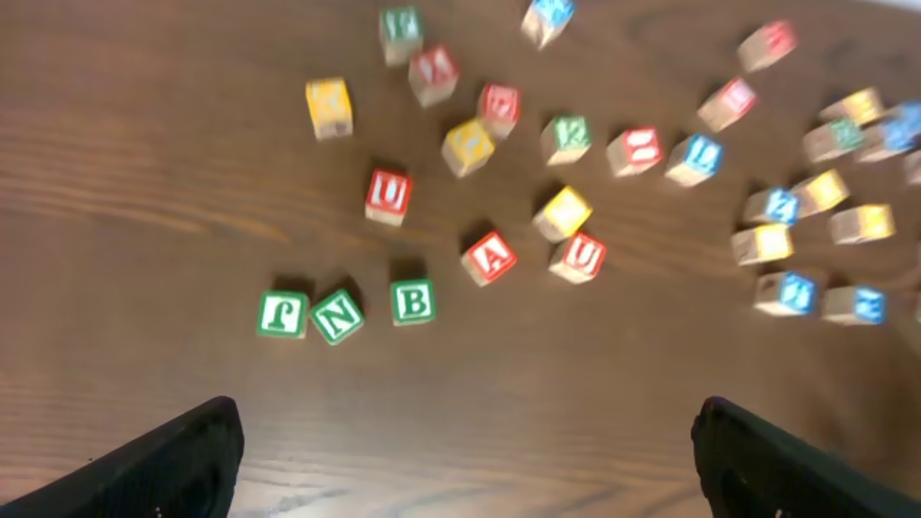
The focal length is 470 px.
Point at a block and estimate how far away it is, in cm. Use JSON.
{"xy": [327, 94], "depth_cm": 35.3}
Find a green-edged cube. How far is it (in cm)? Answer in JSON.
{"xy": [337, 317], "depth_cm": 33.0}
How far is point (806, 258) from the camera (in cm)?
46.1
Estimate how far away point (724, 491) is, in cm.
8.8
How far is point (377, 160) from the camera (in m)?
0.386
